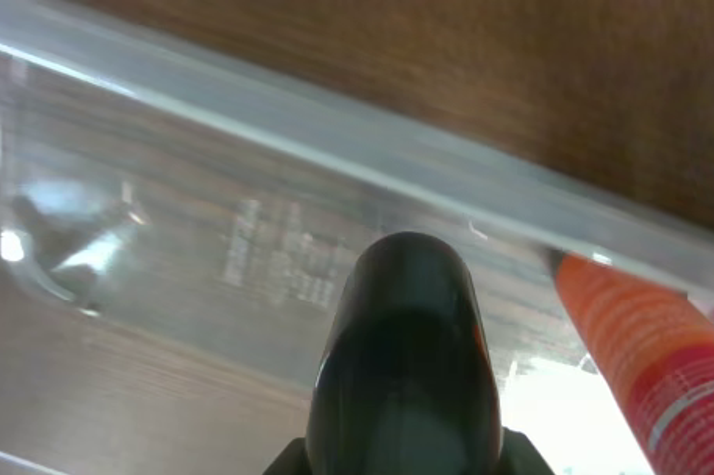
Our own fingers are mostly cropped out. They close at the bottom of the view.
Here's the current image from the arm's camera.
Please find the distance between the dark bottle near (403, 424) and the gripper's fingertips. 2.1 centimeters away.
